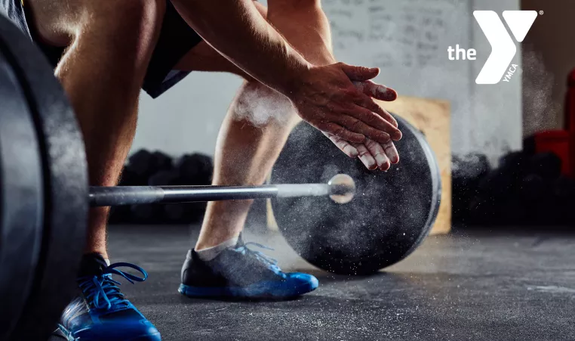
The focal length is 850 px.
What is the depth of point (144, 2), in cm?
176.8
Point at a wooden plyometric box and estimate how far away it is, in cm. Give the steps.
Location: (437, 141)
Edge pixels: (277, 229), (449, 105)
Size in the image = sqrt((449 - 277)**2 + (229 - 105)**2) = 212 px
True size ~ 99.6 cm
Distance = focal length * true size / size in the image = 850 * 99.6 / 212 = 399.3 cm
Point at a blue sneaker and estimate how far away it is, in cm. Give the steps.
Location: (241, 277)
Edge pixels: (182, 272), (317, 281)
Size in the image = sqrt((317 - 182)**2 + (281 - 272)**2) = 135 px
True size ~ 33.1 cm
Distance = focal length * true size / size in the image = 850 * 33.1 / 135 = 208.4 cm
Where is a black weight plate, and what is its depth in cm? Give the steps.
Location: (371, 207)
Edge pixels: (273, 204), (438, 203)
Size in the image = sqrt((438 - 273)**2 + (204 - 203)**2) = 165 px
True size ~ 44.8 cm
Distance = focal length * true size / size in the image = 850 * 44.8 / 165 = 230.8 cm
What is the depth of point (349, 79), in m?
1.95
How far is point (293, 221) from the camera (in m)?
2.40
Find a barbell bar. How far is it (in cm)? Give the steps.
Location: (219, 192)
Edge pixels: (88, 196), (353, 187)
Size in the image = sqrt((353 - 88)**2 + (196 - 187)**2) = 265 px
True size ~ 55.7 cm
Distance = focal length * true size / size in the image = 850 * 55.7 / 265 = 178.7 cm
